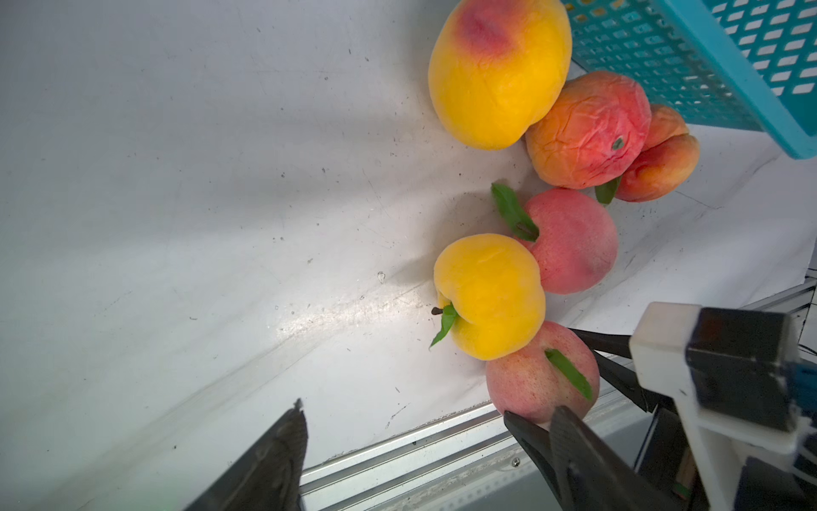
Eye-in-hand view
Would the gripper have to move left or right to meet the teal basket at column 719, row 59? Right.
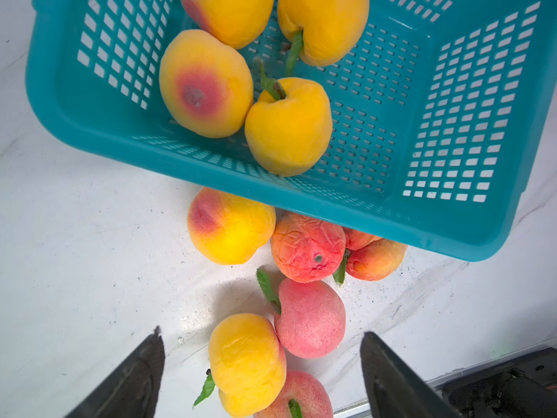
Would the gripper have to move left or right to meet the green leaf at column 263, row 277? Right.
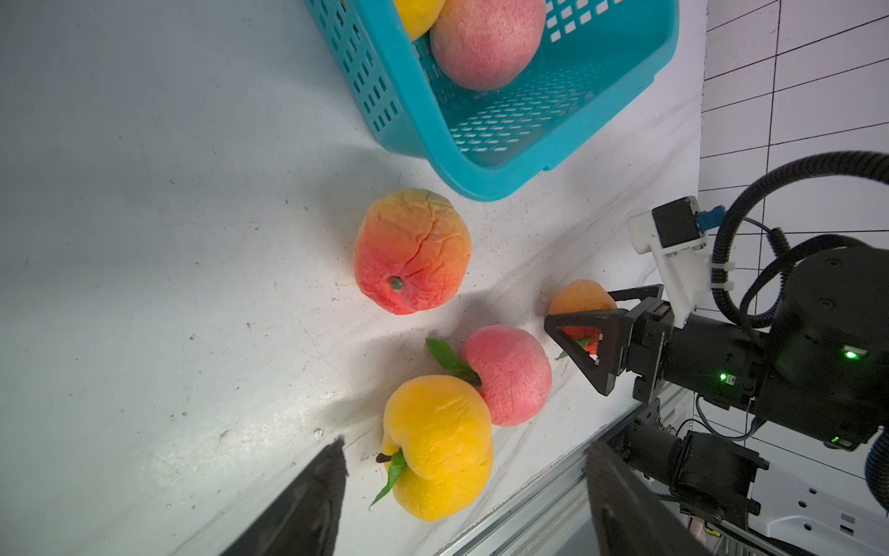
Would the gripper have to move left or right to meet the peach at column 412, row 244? Left.
